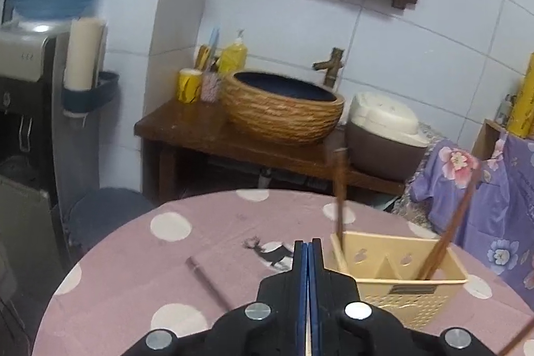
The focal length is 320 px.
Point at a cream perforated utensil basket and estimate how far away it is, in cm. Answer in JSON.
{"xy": [383, 265], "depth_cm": 33.5}
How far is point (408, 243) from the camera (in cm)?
33.3
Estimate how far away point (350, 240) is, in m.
0.32
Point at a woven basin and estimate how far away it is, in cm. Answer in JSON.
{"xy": [276, 108], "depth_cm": 81.5}
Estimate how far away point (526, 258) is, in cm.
80.9
